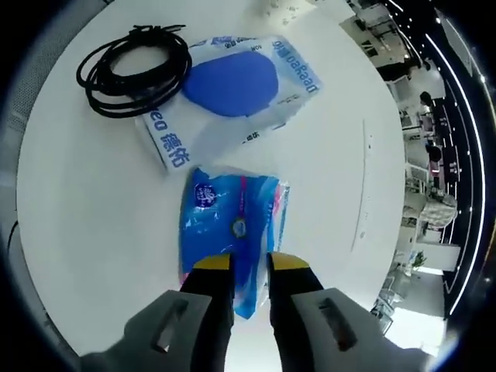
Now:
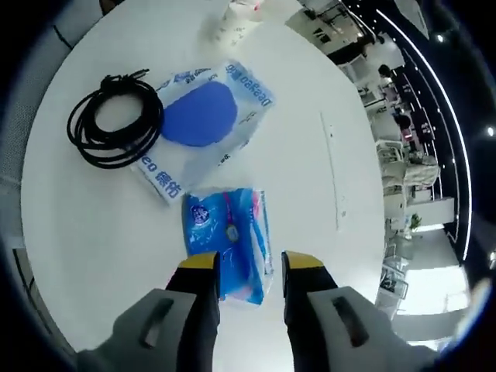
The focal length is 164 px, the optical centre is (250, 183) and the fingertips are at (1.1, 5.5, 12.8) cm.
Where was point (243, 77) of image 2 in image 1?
[291, 56]
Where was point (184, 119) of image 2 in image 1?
[215, 82]
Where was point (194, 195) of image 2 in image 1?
[203, 170]
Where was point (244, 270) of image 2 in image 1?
[242, 274]
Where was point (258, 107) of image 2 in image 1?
[302, 91]
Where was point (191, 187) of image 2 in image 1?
[202, 161]
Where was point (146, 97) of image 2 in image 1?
[175, 49]
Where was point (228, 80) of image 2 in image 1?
[273, 55]
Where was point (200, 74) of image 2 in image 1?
[242, 42]
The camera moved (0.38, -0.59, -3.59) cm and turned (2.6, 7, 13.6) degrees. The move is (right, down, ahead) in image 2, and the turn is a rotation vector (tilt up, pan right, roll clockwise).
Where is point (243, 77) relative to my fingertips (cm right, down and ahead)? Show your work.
In image 1: (291, 56)
Lens distortion: too large to triangulate
Estimated depth ≈ 21.0 cm
Right of the camera ≈ -1.0 cm
Down from the camera ≈ -16.0 cm
Offset = (right, down, depth) − fingertips = (-1.0, -16.0, 21.0) − (1.1, 5.5, 12.8) = (-2.1, -21.5, 8.2) cm
Between the fingers? no
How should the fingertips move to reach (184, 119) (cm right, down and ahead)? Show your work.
In image 1: (215, 82)
Lens distortion: too large to triangulate
Estimated depth ≈ 16.5 cm
Right of the camera ≈ -7.4 cm
Down from the camera ≈ -7.2 cm
Offset = (right, down, depth) − fingertips = (-7.4, -7.2, 16.5) − (1.1, 5.5, 12.8) = (-8.5, -12.7, 3.7) cm
Between the fingers? no
